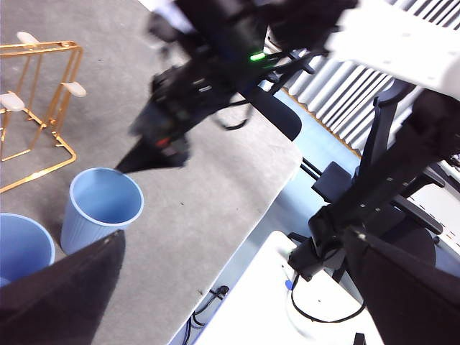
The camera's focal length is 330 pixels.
**Along the line the hand is pointing, how far ahead of the fingertips does the ribbed blue plastic cup seen at (106, 200) lie? Report lengths in centimetres.**
About 27.5 cm along the axis.

**Measure the sideways offset of the ribbed blue plastic cup seen at (106, 200) from the jaws. Report lengths in centimetres.**
Estimate: 17.0 cm to the left.

